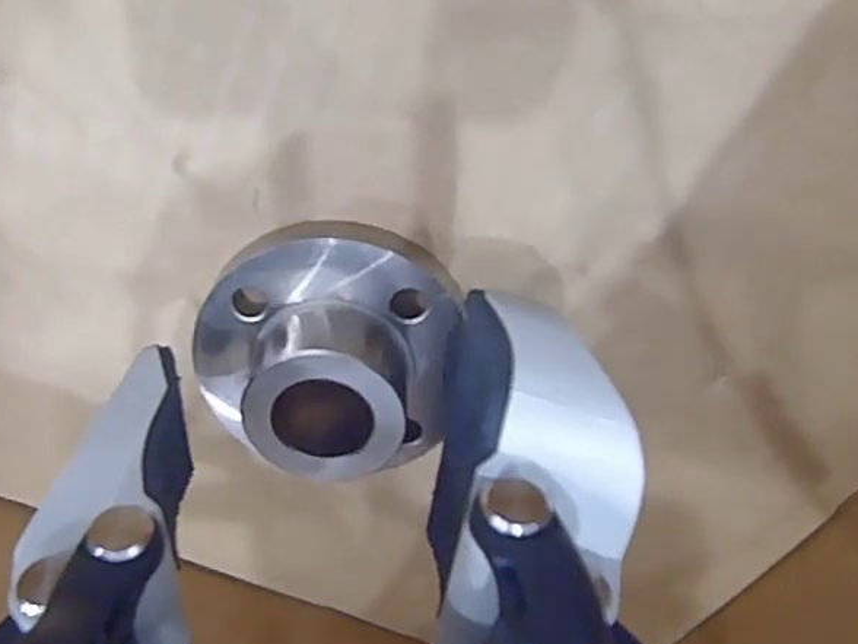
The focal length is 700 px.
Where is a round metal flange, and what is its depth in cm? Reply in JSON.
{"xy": [321, 335], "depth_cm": 12.0}
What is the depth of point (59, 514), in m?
0.093
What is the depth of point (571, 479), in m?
0.094
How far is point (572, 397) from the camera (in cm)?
9.6
